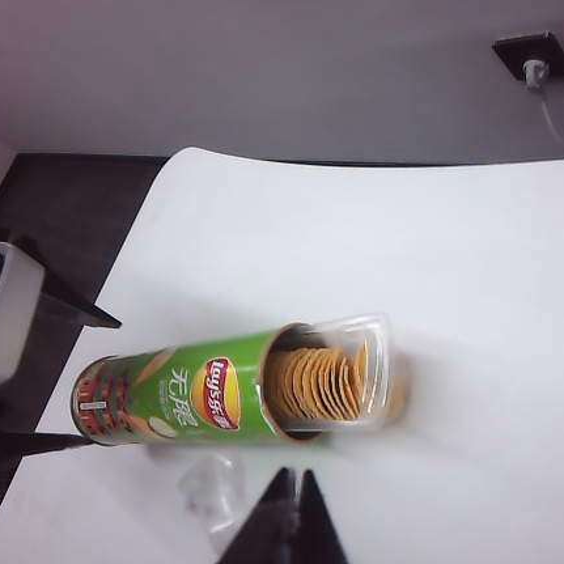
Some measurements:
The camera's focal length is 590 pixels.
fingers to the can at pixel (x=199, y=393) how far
Roughly 0.267 m.

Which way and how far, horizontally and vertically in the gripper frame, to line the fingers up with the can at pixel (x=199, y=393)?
Left by 0.083 m, down by 0.172 m.

